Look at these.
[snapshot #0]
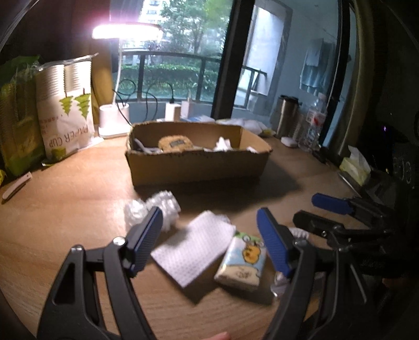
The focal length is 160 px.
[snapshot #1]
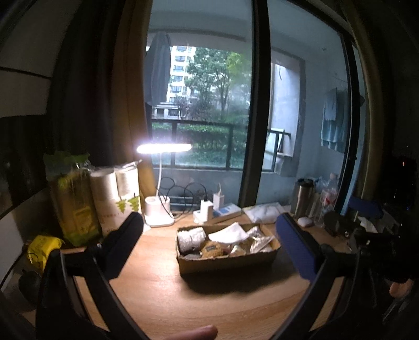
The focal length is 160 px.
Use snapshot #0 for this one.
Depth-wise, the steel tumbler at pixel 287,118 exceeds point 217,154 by 272 millimeters.
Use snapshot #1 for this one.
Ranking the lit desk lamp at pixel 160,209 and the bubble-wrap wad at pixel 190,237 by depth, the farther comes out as the lit desk lamp.
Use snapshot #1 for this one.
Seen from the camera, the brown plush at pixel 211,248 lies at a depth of 353 millimeters.
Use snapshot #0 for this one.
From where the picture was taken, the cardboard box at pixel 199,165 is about 253 millimeters away.
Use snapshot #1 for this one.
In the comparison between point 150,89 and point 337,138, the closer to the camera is point 150,89.
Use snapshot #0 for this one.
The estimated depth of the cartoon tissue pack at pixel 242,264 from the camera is 143 millimeters.
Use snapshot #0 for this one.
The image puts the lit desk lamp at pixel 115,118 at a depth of 377 millimeters.
